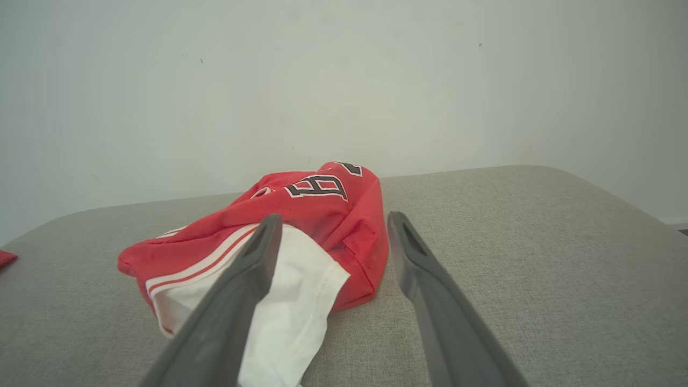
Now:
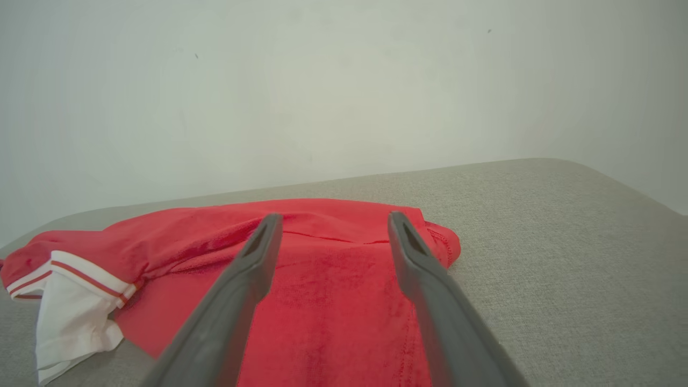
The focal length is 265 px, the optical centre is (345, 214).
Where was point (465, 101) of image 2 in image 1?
[458, 110]
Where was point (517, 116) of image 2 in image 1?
[508, 125]
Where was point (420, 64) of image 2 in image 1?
[415, 75]
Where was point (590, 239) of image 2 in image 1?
[568, 238]
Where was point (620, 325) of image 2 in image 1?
[588, 314]
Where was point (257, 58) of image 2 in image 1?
[261, 65]
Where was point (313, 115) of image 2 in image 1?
[313, 121]
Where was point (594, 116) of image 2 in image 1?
[580, 127]
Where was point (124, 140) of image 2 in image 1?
[129, 140]
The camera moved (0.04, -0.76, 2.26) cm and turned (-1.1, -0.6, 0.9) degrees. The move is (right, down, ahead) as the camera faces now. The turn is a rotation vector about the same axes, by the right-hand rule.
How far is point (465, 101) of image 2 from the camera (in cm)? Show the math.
Same point in image 1: (458, 110)
Lens distortion: small
Corrected for the turn = (458, 110) rotated by (1.1, 0.6, -0.9) degrees = (460, 102)
Parallax in x = 460 - 465 = -5 px, too small to triangulate
Depth by eye ~ 55.0 cm
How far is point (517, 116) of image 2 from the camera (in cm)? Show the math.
Same point in image 1: (508, 125)
Lens distortion: small
Corrected for the turn = (508, 125) rotated by (1.1, 0.6, -0.9) degrees = (511, 116)
Parallax in x = 511 - 517 = -6 px, too small to triangulate
Depth by eye ~ 55.6 cm
